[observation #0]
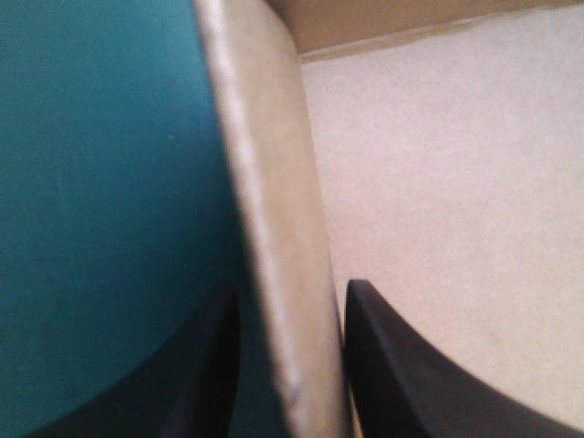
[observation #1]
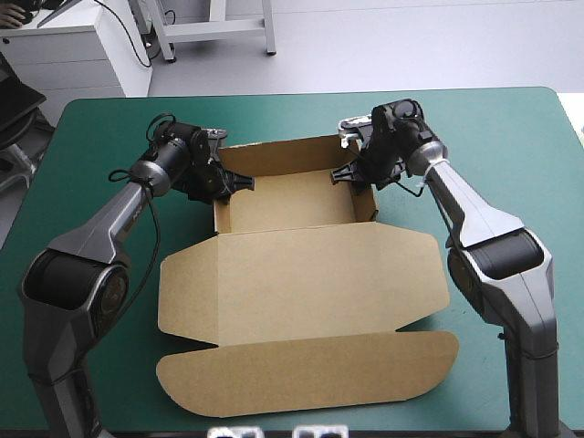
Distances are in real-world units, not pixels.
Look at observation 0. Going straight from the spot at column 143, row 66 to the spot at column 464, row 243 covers 132 mm.
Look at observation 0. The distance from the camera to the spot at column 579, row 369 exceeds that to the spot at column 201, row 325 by 82 mm.
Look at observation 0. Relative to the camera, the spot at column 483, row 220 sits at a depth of 167 mm.
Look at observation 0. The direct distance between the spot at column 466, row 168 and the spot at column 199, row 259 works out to 103 mm.
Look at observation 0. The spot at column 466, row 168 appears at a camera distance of 165 mm.
